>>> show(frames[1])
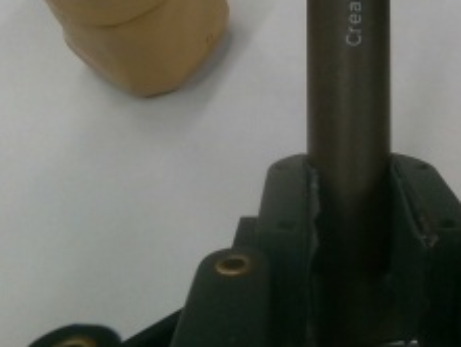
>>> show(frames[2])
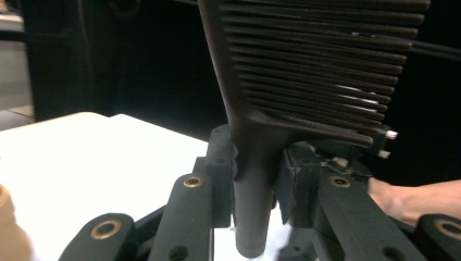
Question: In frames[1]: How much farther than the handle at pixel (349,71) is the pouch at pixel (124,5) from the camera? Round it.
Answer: 0.12 meters

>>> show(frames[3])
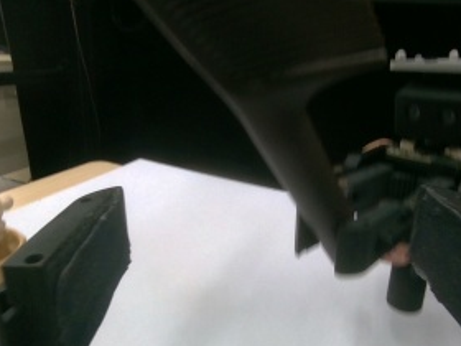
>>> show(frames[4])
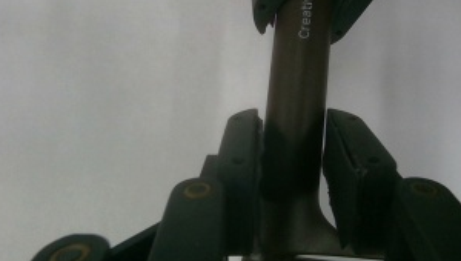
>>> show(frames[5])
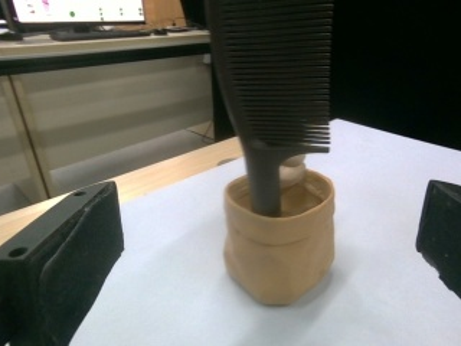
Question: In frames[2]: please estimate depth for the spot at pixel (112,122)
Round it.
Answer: 0.51 meters

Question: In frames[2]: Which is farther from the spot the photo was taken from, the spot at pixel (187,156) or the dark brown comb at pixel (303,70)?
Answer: the spot at pixel (187,156)

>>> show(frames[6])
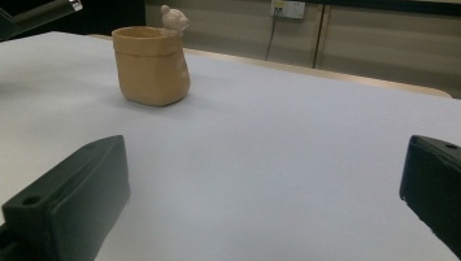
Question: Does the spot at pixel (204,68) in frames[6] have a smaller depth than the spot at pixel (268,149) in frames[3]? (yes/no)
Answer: no

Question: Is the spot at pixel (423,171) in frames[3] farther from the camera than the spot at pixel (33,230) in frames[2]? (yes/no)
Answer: no

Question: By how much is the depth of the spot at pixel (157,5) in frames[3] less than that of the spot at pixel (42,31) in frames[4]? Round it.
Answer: 0.08 meters

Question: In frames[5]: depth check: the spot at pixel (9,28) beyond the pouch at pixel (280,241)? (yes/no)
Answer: yes

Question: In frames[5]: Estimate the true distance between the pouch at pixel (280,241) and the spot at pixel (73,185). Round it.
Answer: 1.57 meters

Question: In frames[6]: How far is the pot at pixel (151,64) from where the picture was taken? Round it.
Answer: 0.30 meters

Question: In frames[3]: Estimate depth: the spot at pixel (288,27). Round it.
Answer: 0.09 meters

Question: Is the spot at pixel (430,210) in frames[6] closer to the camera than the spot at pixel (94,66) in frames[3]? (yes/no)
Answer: yes

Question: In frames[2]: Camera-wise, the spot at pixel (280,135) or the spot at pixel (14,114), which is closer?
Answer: the spot at pixel (280,135)

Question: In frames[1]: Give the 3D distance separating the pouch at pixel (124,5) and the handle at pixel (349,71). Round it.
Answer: 0.14 meters

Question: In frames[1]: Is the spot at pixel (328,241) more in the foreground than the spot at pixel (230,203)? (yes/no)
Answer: yes

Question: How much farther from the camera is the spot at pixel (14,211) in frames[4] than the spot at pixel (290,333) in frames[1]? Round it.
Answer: 0.10 meters

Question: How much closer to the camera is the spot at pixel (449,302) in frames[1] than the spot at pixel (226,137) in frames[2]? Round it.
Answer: 0.03 meters

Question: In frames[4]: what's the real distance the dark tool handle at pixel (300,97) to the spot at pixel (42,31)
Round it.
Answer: 0.14 meters

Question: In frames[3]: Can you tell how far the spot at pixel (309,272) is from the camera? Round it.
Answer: 0.35 meters

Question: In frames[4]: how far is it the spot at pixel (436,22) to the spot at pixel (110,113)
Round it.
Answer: 0.18 meters

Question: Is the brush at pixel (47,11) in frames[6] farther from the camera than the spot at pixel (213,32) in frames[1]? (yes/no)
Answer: yes

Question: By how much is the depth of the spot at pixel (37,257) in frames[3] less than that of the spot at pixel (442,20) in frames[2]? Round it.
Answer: 0.78 meters

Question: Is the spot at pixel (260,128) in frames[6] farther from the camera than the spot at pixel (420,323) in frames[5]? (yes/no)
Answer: yes

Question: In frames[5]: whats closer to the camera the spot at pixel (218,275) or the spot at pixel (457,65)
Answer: the spot at pixel (218,275)

